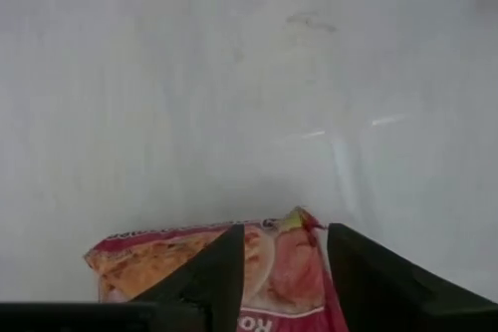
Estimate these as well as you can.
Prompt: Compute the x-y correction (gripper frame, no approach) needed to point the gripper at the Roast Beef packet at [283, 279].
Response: Right: 0.3 centimeters and down: 4.0 centimeters

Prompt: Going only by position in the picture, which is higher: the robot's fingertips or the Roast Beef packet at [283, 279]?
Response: The robot's fingertips

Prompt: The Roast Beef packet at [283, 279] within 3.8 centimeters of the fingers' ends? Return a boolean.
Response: False

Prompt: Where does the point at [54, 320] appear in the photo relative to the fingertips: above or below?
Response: Below

